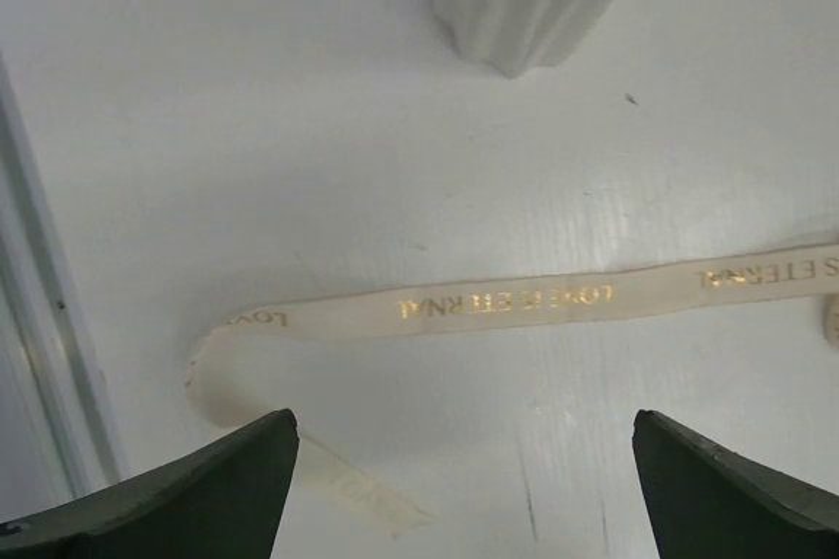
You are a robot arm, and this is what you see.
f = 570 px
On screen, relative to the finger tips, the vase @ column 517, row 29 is higher.
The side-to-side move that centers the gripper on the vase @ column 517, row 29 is 0.020 m right.
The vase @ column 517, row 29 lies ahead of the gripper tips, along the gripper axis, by 0.159 m.
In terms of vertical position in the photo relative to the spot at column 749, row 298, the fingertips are further down.
